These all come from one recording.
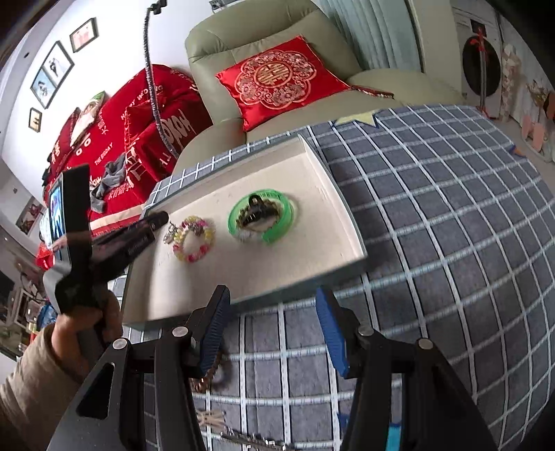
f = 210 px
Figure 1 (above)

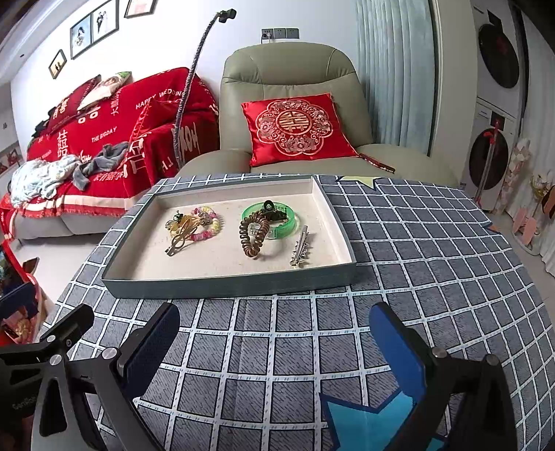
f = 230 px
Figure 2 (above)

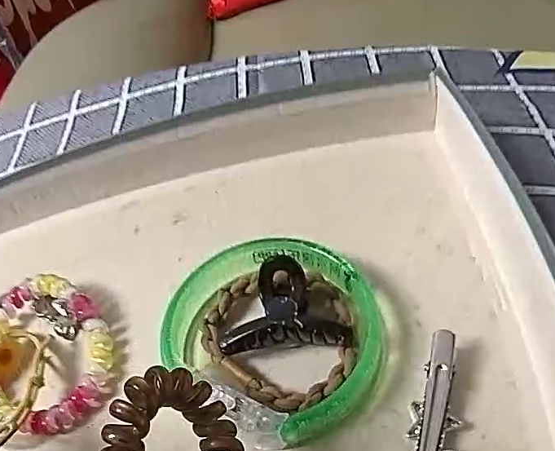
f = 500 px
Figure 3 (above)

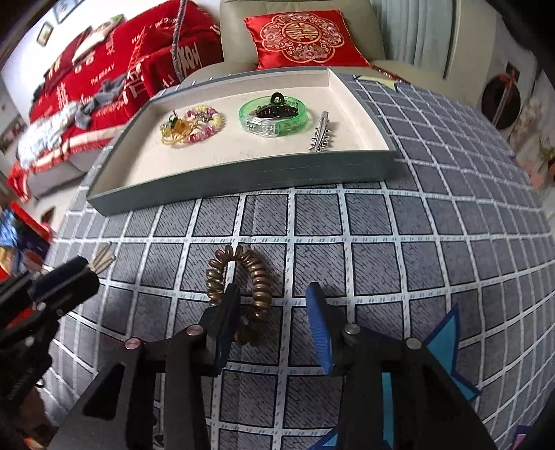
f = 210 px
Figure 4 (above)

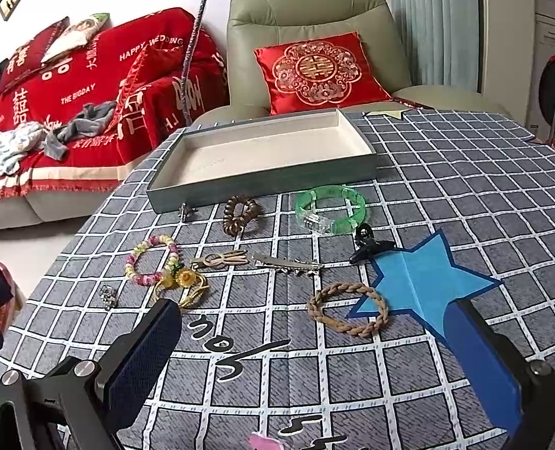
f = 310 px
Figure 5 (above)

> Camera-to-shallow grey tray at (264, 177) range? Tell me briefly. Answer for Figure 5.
I'd estimate 0.365 m.
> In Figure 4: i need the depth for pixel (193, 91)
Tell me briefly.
Somewhere near 0.258 m.
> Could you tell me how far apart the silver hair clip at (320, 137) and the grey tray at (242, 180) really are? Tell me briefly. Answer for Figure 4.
approx 0.090 m
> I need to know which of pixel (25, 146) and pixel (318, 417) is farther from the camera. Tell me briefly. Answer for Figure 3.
Pixel (25, 146) lies farther out.
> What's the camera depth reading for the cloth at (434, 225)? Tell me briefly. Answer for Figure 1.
Around 0.166 m.
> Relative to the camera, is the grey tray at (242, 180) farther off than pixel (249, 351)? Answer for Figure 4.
Yes
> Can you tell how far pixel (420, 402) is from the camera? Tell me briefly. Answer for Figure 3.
Somewhere near 0.149 m.
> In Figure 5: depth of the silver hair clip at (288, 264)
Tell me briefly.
Roughly 0.273 m from the viewpoint.
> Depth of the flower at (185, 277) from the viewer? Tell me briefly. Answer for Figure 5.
That's 0.277 m.
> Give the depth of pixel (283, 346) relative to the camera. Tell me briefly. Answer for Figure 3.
Its depth is about 0.168 m.
